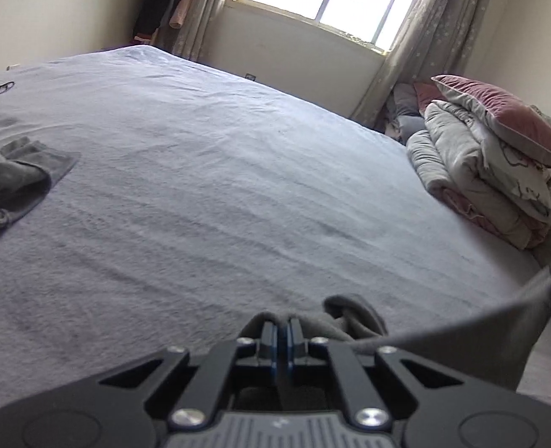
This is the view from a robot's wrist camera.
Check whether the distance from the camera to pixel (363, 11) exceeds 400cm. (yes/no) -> No.
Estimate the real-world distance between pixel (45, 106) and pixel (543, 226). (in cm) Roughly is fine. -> 157cm.
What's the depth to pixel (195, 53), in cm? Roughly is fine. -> 217cm.
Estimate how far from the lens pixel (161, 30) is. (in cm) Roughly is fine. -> 201cm.
